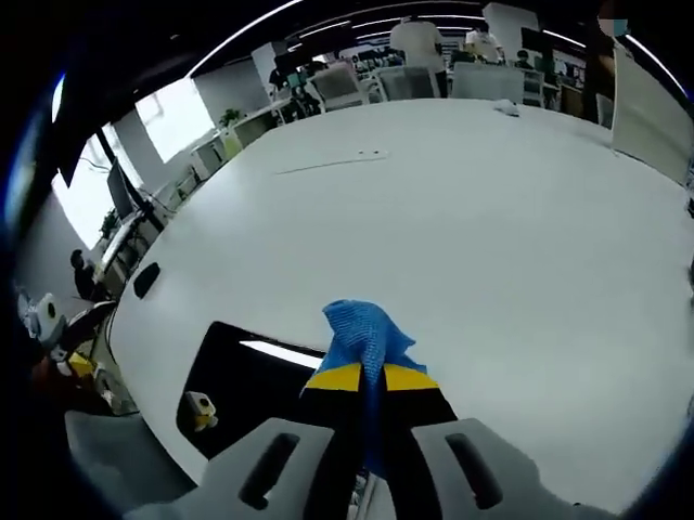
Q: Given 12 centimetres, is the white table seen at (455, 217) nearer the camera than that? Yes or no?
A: no
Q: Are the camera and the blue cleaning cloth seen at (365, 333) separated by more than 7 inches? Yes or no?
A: no
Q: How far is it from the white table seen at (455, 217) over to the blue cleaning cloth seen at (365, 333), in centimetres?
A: about 21 centimetres
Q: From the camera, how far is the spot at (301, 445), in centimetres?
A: about 5 centimetres
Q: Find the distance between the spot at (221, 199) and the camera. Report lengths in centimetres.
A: about 52 centimetres
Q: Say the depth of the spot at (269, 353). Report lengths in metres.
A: about 0.20 metres
